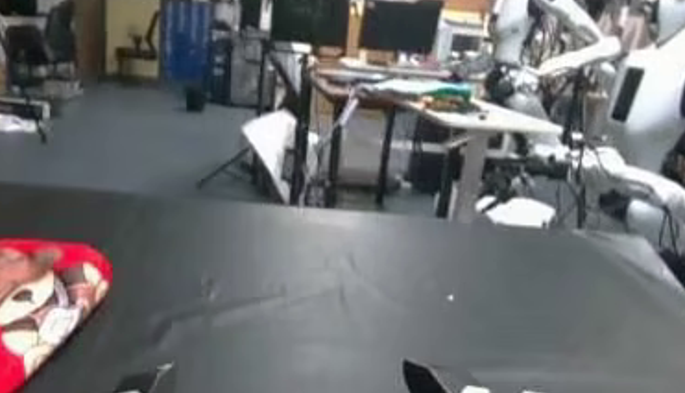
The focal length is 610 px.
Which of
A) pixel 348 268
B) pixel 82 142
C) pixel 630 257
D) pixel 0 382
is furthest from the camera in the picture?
pixel 82 142

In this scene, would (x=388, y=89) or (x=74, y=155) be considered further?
(x=74, y=155)

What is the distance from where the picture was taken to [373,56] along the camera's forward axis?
4.180 metres

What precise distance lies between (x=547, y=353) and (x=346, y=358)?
0.568 feet

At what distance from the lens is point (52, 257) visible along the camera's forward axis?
48.1 centimetres

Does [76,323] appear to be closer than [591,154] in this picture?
Yes

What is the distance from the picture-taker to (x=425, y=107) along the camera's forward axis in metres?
1.849

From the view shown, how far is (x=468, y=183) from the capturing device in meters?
1.880

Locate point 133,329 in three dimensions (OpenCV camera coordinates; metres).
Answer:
(-0.168, 0.107, 0.467)

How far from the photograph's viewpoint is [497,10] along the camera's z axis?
2.835m

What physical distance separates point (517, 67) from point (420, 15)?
1.408 m

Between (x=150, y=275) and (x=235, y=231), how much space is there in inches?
6.07

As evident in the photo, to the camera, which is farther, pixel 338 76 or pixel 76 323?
pixel 338 76

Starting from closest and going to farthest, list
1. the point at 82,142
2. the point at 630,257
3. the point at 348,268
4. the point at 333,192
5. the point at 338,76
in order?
the point at 348,268 → the point at 630,257 → the point at 333,192 → the point at 338,76 → the point at 82,142

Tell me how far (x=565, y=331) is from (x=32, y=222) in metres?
0.563

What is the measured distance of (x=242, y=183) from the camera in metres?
3.660

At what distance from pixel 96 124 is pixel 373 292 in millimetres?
4677

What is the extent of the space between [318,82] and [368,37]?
1.524 metres

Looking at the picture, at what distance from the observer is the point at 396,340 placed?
50.9 centimetres

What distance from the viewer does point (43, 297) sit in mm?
436

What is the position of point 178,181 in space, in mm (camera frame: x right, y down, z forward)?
(-992, -88, 3572)

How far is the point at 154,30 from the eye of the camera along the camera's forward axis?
7.007m

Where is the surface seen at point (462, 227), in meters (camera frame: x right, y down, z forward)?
(0.150, 0.042, 0.805)
